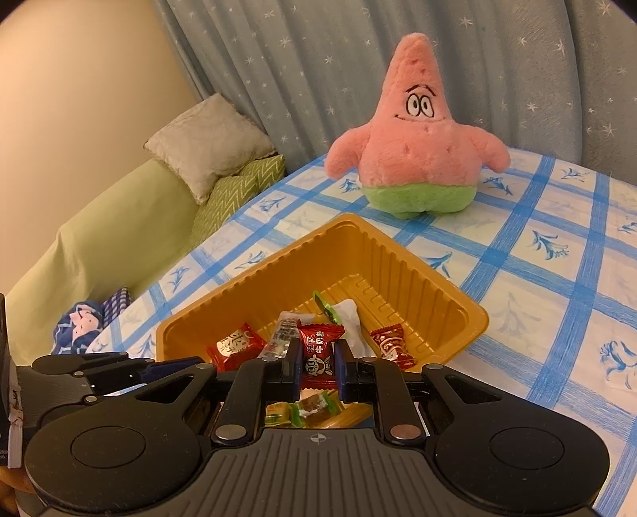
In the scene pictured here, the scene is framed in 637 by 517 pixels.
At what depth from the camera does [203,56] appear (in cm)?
103.1

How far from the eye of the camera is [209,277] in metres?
0.468

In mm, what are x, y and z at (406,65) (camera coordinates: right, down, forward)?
(109, -259, 288)

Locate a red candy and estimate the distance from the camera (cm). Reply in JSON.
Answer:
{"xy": [318, 350], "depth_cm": 14.1}

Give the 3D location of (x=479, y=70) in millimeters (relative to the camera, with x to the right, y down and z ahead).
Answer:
(358, -456, 473)

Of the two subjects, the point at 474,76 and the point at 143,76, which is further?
the point at 143,76

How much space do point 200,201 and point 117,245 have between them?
423mm

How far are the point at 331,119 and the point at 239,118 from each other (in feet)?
1.756

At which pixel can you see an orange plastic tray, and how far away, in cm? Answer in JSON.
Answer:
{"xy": [434, 275], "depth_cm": 23.8}

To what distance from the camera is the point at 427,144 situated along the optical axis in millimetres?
299

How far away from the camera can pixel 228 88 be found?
44.16 inches

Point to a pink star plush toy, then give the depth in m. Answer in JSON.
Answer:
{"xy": [414, 139], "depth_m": 0.303}

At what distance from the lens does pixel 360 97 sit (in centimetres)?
71.9

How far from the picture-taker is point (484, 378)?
8.58 inches

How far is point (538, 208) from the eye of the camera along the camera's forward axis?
32.8 centimetres

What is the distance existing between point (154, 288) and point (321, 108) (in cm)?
73.7

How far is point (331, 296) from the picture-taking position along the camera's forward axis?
0.350 meters

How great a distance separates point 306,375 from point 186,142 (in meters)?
1.234

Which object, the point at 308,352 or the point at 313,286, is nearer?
the point at 308,352
